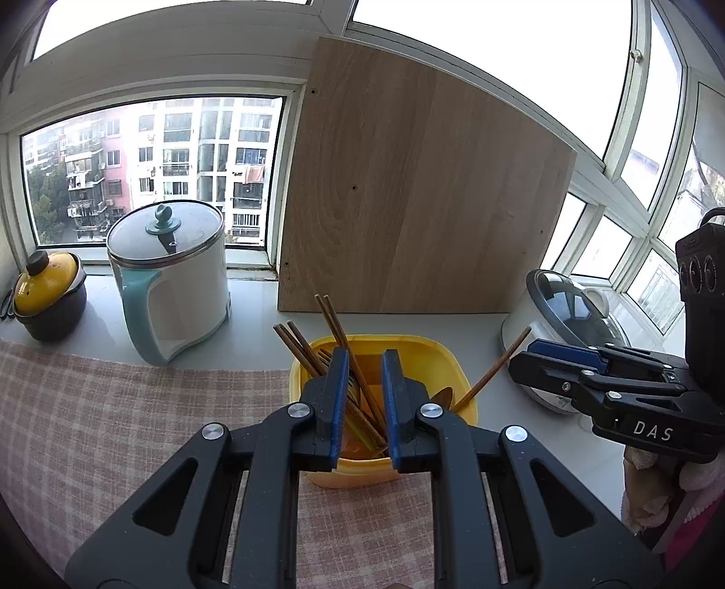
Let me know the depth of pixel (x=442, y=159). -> 37.0 centimeters.
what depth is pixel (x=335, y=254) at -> Maybe 40.6 centimeters.
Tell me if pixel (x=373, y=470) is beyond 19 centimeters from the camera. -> Nope
